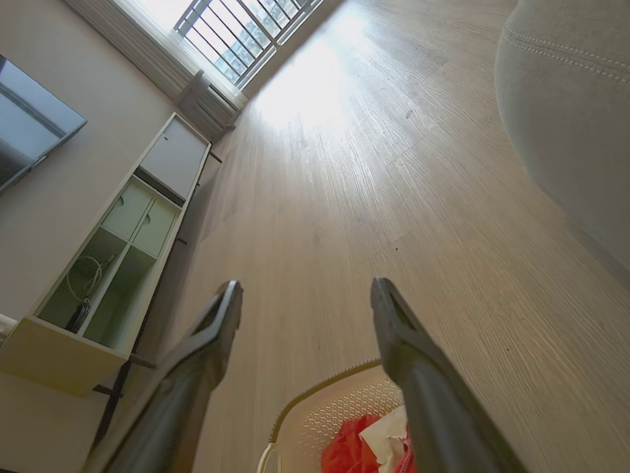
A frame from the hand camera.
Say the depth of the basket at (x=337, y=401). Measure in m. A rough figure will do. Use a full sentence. Looking through the camera, the basket at (x=337, y=401) is about 0.47 metres away.
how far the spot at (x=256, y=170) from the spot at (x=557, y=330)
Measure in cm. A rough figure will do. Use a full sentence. The segment joining the spot at (x=256, y=170) and the spot at (x=557, y=330) has a length of 167 centimetres.
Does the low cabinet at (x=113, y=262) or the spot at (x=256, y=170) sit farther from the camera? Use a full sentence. Seen from the camera, of the low cabinet at (x=113, y=262) and the spot at (x=256, y=170) the further one is the spot at (x=256, y=170).
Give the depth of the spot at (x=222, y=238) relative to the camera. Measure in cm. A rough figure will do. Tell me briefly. The depth of the spot at (x=222, y=238) is 166 centimetres.
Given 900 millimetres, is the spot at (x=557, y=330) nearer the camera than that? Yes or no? yes
